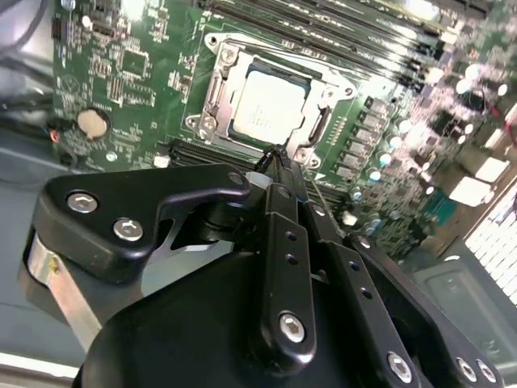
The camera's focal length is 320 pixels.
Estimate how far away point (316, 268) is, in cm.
10.4
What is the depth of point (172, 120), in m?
0.23
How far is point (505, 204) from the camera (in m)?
0.21
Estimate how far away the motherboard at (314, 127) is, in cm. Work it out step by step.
Actual span ~ 29.5 cm
Edges: (59, 127), (480, 127)
Apparent span = 480 - 59 = 421 px
Distance = focal length * actual span / apparent span = 320 * 29.5 / 421 = 22.4 cm
